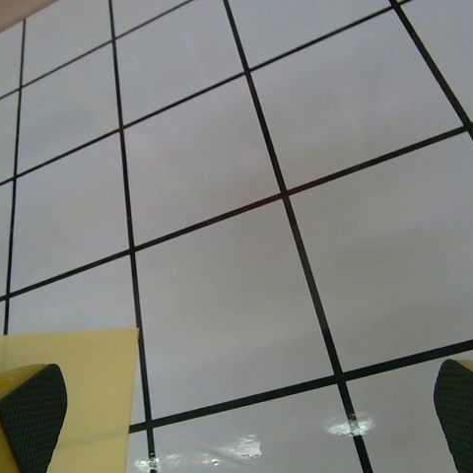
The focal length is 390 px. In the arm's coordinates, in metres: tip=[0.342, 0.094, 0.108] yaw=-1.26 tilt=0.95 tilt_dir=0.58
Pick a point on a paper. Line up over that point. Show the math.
Paper: at (85, 384)
Spot straight below the gripper: (322, 401)
Gap right in the image ≈ -0.132 m
Gap up in the image ≈ 0.012 m
Image right, in the arm's axes = (cos(yaw), sin(yaw)) = (cos(-1.26), sin(-1.26)) = (0.306, -0.952)
Image up, in the arm's axes = (-sin(yaw), cos(yaw)) = (0.952, 0.306)
Move = gap right · image right + gap up · image up = -0.132 · (0.306, -0.952) + 0.012 · (0.952, 0.306) = (-0.029, 0.129) m
New position = tip + move = (0.342, 0.094) + (-0.029, 0.129) = (0.313, 0.223) m
Distance to move = √((-0.029)² + 0.129²) = 0.132 m
Already lined up (within 0.02 m)? 0.132 ≥ 0.02, so no
